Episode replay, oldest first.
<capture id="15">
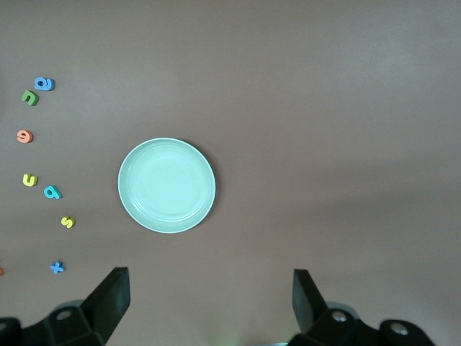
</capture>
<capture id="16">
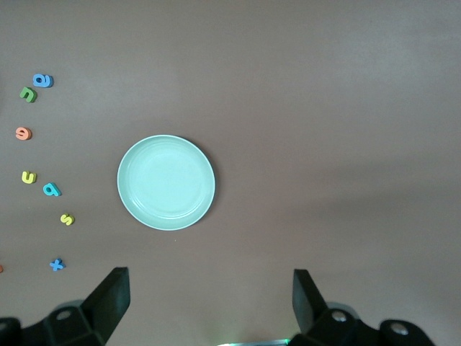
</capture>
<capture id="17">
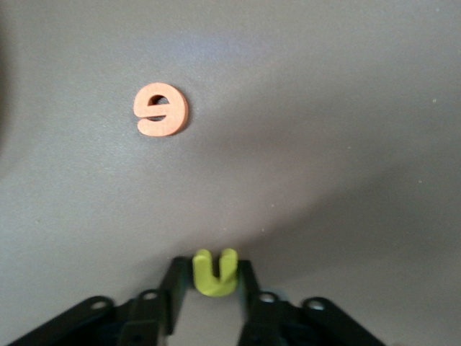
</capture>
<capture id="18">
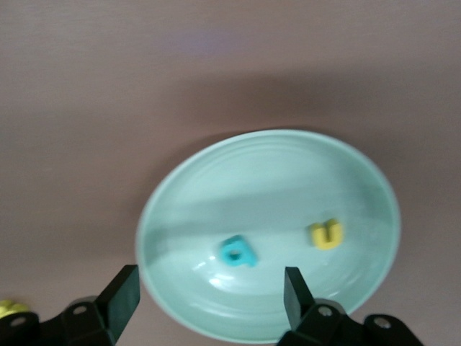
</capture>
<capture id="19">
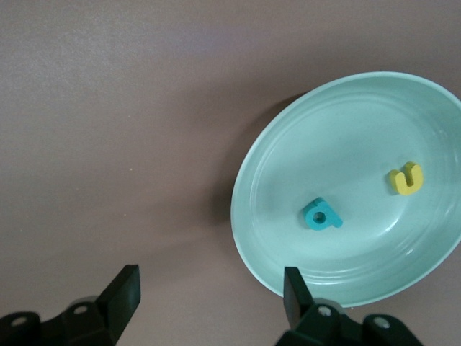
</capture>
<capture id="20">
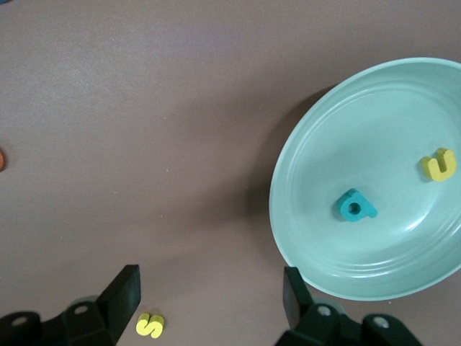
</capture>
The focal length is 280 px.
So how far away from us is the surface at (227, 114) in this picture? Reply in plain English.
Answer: Roughly 213 mm.
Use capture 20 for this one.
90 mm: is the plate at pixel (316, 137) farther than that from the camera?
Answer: yes
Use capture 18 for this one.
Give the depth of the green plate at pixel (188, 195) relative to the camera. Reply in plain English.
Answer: Somewhere near 208 mm.
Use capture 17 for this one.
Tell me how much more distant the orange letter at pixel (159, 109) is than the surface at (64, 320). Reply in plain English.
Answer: Just about 34 mm.
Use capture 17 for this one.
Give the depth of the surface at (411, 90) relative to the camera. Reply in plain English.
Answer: Approximately 137 mm.
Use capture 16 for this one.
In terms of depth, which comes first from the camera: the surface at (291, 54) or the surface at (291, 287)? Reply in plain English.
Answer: The nearer one is the surface at (291, 54).
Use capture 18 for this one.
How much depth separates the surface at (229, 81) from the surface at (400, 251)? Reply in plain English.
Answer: Looks like 65 mm.
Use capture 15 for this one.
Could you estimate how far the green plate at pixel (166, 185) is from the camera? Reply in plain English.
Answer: Estimated at 582 mm.
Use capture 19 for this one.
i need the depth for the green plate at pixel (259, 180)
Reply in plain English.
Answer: About 217 mm from the camera.
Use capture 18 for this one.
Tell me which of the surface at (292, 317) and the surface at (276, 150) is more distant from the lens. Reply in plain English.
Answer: Looks like the surface at (276, 150).
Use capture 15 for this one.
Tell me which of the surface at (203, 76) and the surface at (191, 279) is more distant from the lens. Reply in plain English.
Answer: The surface at (191, 279) is farther.
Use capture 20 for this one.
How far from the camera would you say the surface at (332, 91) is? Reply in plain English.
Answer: About 185 mm from the camera.
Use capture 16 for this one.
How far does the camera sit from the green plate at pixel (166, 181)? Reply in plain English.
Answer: About 581 mm from the camera.
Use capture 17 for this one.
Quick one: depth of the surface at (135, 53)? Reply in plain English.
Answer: Looks like 139 mm.
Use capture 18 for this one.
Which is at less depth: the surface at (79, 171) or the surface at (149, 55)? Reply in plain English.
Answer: It's the surface at (149, 55).
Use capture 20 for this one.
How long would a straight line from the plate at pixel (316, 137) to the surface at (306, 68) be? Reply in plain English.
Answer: The distance is about 52 mm.
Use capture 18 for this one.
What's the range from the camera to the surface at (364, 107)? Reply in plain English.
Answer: Depth: 199 mm.
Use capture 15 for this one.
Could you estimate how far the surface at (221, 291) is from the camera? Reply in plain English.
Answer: The camera is 635 mm from the surface at (221, 291).
